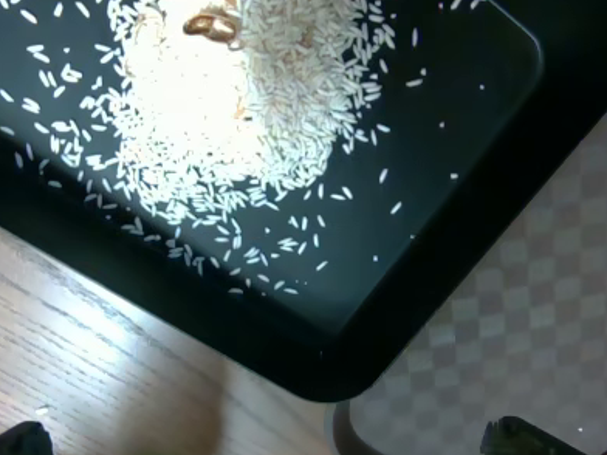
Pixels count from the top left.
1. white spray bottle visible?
no
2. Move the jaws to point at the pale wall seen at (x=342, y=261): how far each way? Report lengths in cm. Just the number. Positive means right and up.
pale wall not found
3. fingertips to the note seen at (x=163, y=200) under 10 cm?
can't see any note
4. Relative to my fingertips, how far to the side is the black tray seen at (x=494, y=144)? Report lengths in cm. Just the number. Use signs: + is right.
+10.0
